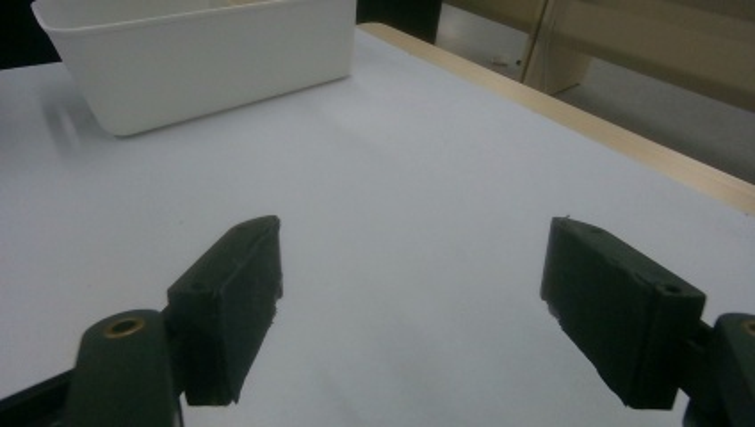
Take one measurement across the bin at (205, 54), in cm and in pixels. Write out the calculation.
Real size ≈ 25.2 cm
Edge pixels: (68, 67), (349, 67)
Size in the image = 349 - 68 = 281 px
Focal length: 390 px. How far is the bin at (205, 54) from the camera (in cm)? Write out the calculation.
Distance = focal length × real size / size in the image = 390 × 25.2 / 281 = 35.0 cm
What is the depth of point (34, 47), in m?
0.536
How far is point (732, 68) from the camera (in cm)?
122.7
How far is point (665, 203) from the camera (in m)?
0.309
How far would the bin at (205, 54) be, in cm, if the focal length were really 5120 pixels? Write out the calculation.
Distance = focal length × real size / size in the image = 5120 × 25.2 / 281 = 459.2 cm
